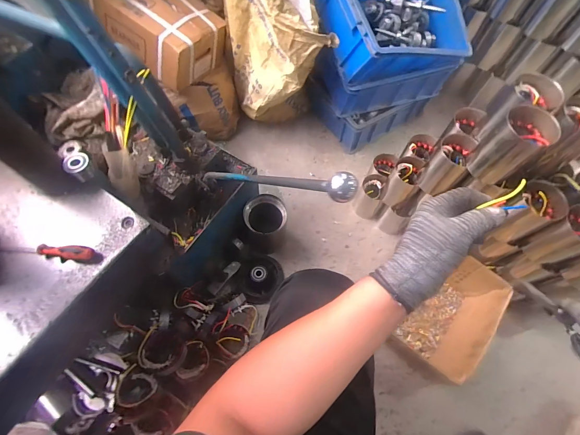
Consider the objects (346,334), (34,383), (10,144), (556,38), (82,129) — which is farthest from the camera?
(556,38)

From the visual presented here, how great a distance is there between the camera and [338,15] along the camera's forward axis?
2.709 feet

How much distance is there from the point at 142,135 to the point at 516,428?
119.7cm

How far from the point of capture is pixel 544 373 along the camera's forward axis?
0.854m

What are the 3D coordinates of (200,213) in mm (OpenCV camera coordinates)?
(-215, -9, 741)

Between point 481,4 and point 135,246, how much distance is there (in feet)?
4.310

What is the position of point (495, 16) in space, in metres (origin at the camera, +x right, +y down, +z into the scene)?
(0.700, -0.686, 1.052)

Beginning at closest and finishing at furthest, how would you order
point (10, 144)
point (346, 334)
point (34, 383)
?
point (346, 334) → point (10, 144) → point (34, 383)

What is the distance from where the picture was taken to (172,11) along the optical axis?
887 millimetres

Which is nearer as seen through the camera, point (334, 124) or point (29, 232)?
point (29, 232)

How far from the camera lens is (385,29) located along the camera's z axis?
896mm

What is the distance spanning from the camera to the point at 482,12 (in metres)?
1.067

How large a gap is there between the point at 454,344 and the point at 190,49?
42.67 inches

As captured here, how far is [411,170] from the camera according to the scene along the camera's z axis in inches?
33.44

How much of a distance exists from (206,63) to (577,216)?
105.8 cm

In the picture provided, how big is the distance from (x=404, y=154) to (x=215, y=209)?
1.805ft

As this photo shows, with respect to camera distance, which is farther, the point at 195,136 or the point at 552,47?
the point at 552,47

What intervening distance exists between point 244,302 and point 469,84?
1.185m

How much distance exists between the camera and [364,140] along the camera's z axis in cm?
115.0

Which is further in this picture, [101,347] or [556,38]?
[556,38]

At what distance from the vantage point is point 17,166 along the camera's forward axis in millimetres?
453

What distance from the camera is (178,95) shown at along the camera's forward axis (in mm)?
989

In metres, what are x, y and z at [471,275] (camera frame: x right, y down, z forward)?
(0.509, 0.162, 0.865)
